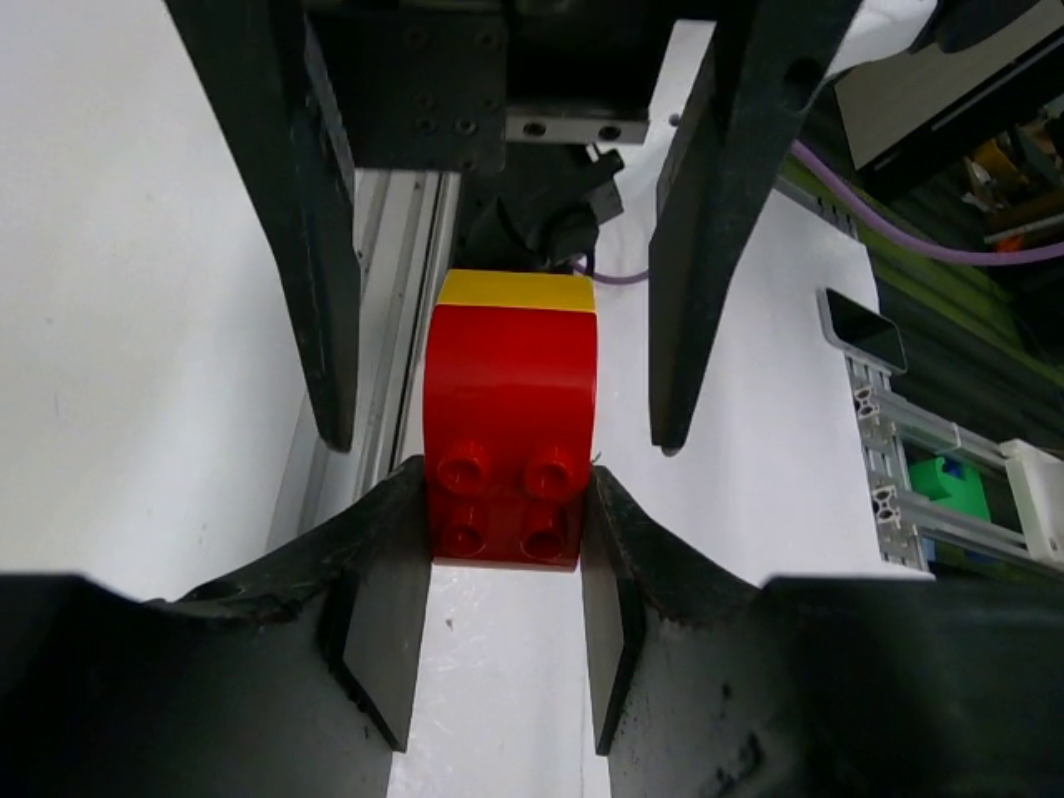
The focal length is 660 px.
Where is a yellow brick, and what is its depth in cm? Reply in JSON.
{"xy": [517, 291], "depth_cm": 13.6}
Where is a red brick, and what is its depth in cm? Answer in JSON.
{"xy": [507, 418], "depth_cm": 12.4}
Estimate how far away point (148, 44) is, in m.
0.435
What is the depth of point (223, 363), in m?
0.383
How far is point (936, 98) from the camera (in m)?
3.036
